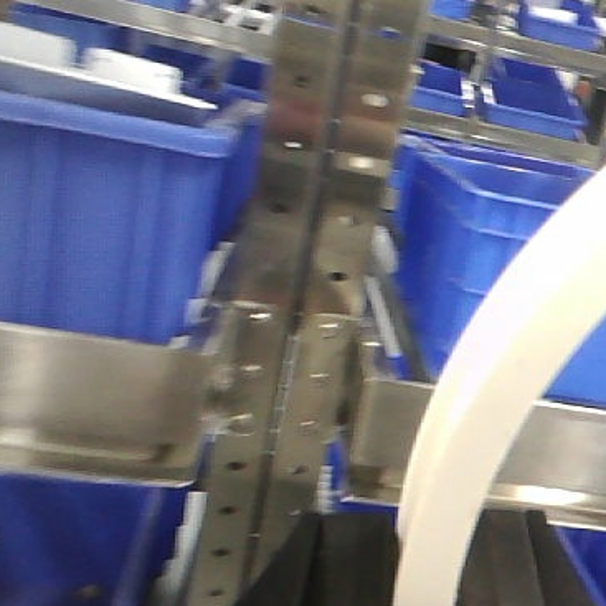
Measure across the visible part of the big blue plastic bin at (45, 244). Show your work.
Actual size ≈ 14.9 cm
Endpoints: (34, 323), (67, 105)
Size in pixels = √((67 − 34)² + (323 − 105)²) = 220 px
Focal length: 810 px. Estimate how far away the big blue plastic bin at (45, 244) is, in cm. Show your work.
Depth = focal length × actual size ÷ size in pixels = 810 × 14.9 ÷ 220 = 54.9 cm
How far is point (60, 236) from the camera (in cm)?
54.5
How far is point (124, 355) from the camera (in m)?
0.566
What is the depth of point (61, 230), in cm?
54.4
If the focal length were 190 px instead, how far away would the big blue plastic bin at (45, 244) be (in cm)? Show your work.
Depth = focal length × actual size ÷ size in pixels = 190 × 14.9 ÷ 220 = 12.9 cm
